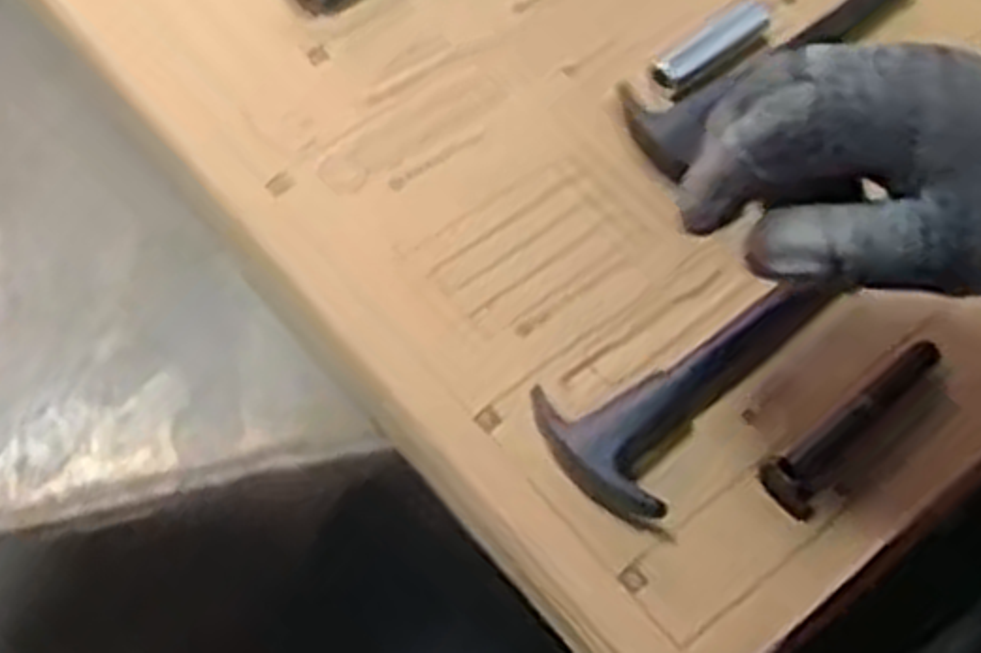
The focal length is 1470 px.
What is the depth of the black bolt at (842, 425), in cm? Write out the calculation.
Edges: (775, 502), (933, 343)
True size ≈ 7.1 cm
Size in pixels = √((933 − 775)² + (502 − 343)²) = 224 px
Distance = focal length × true size / size in pixels = 1470 × 7.1 / 224 = 46.6 cm
